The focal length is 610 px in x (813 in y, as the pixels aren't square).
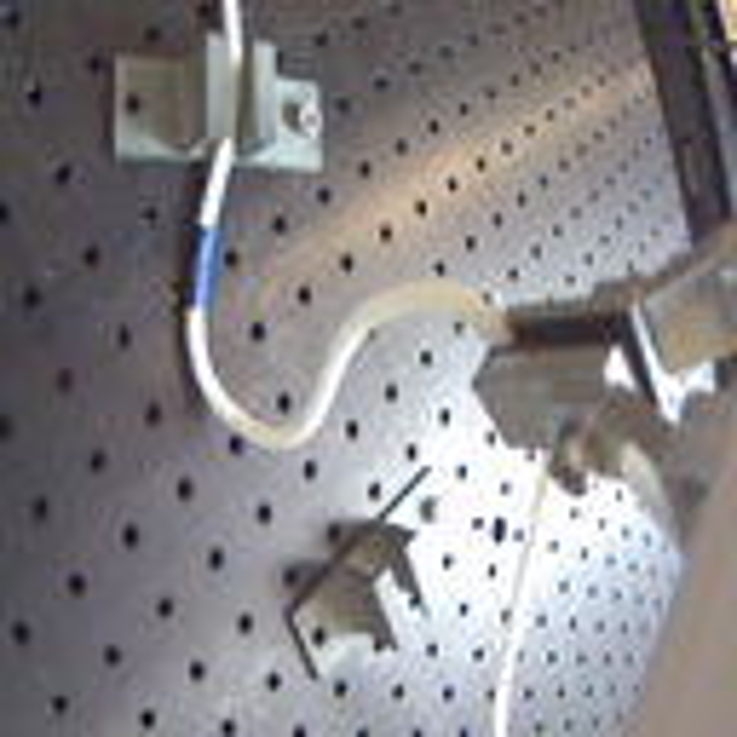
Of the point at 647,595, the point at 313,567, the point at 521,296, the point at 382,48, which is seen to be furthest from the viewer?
the point at 647,595

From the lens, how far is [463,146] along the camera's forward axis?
0.309 metres

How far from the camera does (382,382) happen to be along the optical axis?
0.915 feet

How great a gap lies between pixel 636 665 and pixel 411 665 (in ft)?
0.805

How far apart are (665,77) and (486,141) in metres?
0.718

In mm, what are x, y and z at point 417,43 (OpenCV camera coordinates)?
(22, -126, 291)

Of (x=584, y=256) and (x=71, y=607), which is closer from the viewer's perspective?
(x=71, y=607)

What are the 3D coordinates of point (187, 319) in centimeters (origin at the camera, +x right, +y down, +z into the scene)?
(-7.0, -1.5, 21.9)

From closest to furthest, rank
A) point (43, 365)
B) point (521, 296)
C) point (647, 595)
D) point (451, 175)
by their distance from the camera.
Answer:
point (43, 365)
point (451, 175)
point (521, 296)
point (647, 595)

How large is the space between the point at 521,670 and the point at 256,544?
0.622 ft

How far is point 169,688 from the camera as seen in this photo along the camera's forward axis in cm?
21.7

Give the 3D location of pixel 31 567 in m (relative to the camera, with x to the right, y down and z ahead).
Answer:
(-0.121, 0.052, 0.187)

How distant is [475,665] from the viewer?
1.044 feet

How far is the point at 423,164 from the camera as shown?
293 millimetres

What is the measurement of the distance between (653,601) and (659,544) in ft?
0.119

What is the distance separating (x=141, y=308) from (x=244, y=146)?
0.060 metres

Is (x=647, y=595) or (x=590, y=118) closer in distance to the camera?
(x=590, y=118)

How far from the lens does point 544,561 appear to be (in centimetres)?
35.3

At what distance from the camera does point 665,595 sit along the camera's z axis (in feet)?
1.500

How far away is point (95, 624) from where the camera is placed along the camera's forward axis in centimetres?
20.0

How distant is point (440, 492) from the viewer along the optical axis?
29.8 centimetres

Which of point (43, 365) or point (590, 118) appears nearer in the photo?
point (43, 365)

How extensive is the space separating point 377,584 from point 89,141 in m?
0.172
